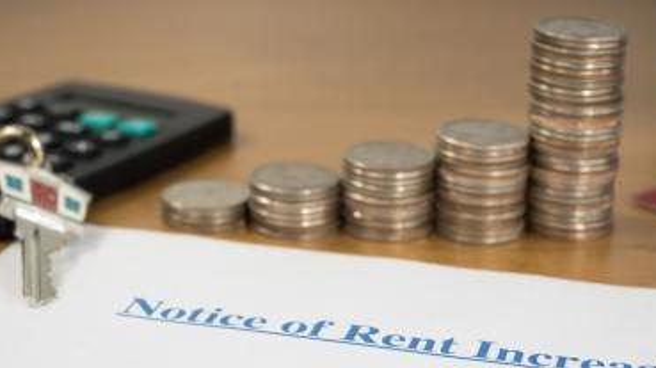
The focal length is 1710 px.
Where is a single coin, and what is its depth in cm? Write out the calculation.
Position in the image: (482, 136)
Edge pixels: (438, 132), (527, 139)
Size in pixels = √((527 − 438)² + (139 − 132)²) = 89 px
Physical size ≈ 2.3 cm
Depth = focal length × physical size ÷ size in pixels = 1710 × 2.3 ÷ 89 = 44.2 cm
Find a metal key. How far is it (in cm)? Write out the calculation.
Position in the image: (40, 219)
Edge pixels: (31, 168), (52, 299)
Size in pixels = √((52 − 31)² + (299 − 168)²) = 133 px
Physical size ≈ 3.4 cm
Depth = focal length × physical size ÷ size in pixels = 1710 × 3.4 ÷ 133 = 43.7 cm
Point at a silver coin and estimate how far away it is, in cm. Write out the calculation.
Position in the image: (580, 32)
Edge pixels: (534, 29), (626, 36)
Size in pixels = √((626 − 534)² + (36 − 29)²) = 92 px
Physical size ≈ 2.4 cm
Depth = focal length × physical size ÷ size in pixels = 1710 × 2.4 ÷ 92 = 44.6 cm
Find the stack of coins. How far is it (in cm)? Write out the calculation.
Position in the image: (575, 125)
Edge pixels: (571, 239), (578, 20)
Size in pixels = √((578 − 571)² + (239 − 20)²) = 219 px
Physical size ≈ 5.6 cm
Depth = focal length × physical size ÷ size in pixels = 1710 × 5.6 ÷ 219 = 43.7 cm
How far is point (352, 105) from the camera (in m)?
0.564
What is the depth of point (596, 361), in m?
0.387
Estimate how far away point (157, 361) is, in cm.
38.5
